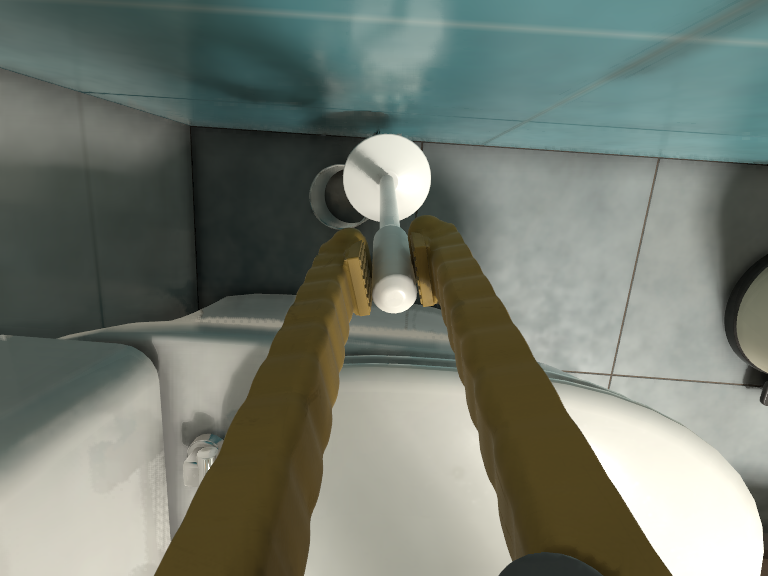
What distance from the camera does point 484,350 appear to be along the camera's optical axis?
0.363ft

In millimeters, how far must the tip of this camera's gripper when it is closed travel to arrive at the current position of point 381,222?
71

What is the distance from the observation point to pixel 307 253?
743 millimetres

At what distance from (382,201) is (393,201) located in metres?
0.010

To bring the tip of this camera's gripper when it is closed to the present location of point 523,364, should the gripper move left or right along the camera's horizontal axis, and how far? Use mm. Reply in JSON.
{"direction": "right", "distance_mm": 32}

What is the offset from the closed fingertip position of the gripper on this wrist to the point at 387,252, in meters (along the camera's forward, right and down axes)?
(-0.004, -0.002, -0.003)

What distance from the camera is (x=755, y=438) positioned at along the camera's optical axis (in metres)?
0.801

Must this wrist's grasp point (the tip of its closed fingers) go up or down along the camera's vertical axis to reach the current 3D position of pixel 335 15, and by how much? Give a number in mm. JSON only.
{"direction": "up", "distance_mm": 119}

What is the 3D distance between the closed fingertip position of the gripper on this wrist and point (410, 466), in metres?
0.174

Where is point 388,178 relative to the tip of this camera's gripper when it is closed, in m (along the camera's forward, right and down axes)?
(0.170, 0.001, -0.092)

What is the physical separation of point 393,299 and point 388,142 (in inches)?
9.92

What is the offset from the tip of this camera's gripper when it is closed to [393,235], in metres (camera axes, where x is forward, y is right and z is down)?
(0.019, 0.002, -0.016)

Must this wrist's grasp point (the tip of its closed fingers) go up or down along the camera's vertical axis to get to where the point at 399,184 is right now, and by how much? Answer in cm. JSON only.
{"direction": "up", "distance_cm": 9.1}

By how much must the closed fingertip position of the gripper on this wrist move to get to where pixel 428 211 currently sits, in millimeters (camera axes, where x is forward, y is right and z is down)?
(484, 75, -119)

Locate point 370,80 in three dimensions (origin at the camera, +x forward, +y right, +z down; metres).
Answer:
(0.320, -0.011, -0.164)

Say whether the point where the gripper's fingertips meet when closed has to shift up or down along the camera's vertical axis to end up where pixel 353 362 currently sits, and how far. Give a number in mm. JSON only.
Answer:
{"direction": "down", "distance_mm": 77}

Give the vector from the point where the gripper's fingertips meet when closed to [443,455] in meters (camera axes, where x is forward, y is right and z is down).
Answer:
(0.077, 0.041, 0.145)

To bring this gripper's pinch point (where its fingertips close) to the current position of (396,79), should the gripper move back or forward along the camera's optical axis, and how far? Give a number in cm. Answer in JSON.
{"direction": "forward", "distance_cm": 7.8}

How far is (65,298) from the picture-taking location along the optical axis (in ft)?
1.499

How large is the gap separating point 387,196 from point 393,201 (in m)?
0.013
